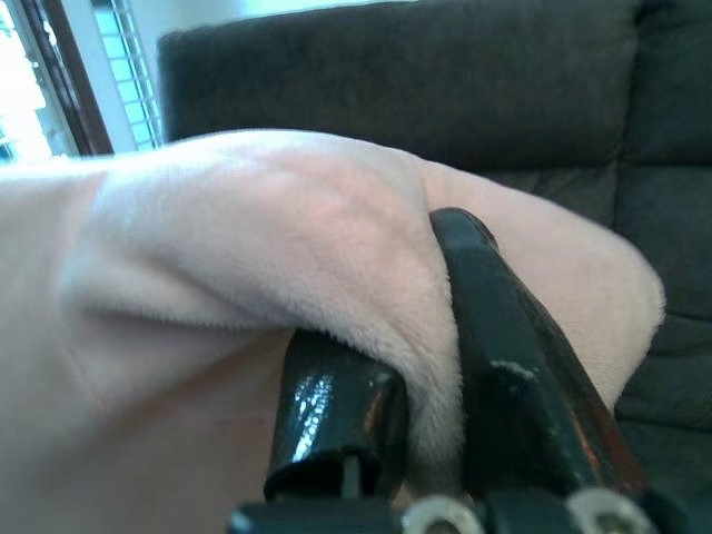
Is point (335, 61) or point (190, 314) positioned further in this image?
point (335, 61)

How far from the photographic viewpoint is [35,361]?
83 mm

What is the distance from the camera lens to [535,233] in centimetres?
9.9

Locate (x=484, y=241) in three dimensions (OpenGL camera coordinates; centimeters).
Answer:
(2.0, 0.2, -7.0)

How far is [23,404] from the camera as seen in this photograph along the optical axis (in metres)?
0.085

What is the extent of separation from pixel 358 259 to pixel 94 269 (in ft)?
0.141

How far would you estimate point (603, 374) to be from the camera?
0.078 metres

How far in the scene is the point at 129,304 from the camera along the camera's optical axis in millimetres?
65

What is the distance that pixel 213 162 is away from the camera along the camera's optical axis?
0.067 m

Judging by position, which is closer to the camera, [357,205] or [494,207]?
[357,205]

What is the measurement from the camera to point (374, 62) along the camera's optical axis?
0.573 meters

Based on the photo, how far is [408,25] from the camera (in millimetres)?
548

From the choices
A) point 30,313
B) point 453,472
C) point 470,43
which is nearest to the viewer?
point 453,472

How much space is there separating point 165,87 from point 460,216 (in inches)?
29.07

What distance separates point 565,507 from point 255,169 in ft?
0.195

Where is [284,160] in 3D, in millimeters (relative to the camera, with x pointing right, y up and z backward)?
(-11, 14, -67)

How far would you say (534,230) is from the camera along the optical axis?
10.0cm

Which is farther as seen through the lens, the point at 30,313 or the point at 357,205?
the point at 30,313

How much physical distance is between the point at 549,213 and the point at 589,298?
0.029 m

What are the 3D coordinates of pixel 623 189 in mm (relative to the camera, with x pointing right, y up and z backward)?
(345, 86, -574)

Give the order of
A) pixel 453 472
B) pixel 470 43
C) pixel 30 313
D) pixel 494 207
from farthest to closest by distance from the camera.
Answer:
pixel 470 43 → pixel 494 207 → pixel 30 313 → pixel 453 472

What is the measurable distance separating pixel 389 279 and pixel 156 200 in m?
0.037
